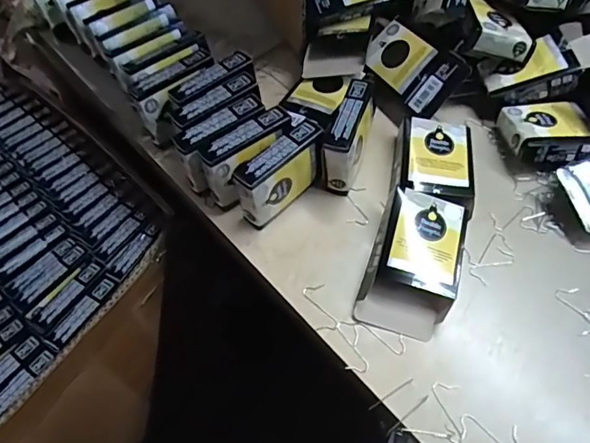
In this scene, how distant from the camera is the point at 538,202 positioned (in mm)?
391

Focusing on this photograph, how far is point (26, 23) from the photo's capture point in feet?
1.66

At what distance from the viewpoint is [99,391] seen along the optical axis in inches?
18.16

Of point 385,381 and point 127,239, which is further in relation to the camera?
point 127,239

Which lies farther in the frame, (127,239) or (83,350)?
(127,239)

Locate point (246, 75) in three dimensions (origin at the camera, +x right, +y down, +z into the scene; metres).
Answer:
(-0.038, -0.116, 0.396)

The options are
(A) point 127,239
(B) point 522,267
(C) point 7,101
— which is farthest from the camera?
(C) point 7,101

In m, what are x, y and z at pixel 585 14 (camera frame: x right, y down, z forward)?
(0.249, -0.178, 0.429)

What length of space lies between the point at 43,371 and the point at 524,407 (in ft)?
1.13

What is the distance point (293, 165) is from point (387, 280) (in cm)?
10.6

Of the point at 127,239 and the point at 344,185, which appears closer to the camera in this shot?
the point at 344,185

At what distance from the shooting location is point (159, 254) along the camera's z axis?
1.439ft

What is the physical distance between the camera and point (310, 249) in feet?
1.24

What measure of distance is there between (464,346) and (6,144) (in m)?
0.50

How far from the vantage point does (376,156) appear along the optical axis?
42.1 centimetres

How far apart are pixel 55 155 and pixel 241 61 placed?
24.6cm

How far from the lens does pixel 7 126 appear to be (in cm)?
55.5

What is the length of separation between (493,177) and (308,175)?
0.497 ft

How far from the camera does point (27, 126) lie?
0.55 meters

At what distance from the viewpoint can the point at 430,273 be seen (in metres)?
0.34

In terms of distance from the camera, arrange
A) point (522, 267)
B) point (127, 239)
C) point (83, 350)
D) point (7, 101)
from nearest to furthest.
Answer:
point (522, 267) → point (83, 350) → point (127, 239) → point (7, 101)

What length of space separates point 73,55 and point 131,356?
0.982 ft

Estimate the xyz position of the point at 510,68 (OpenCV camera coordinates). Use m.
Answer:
(0.184, -0.131, 0.427)
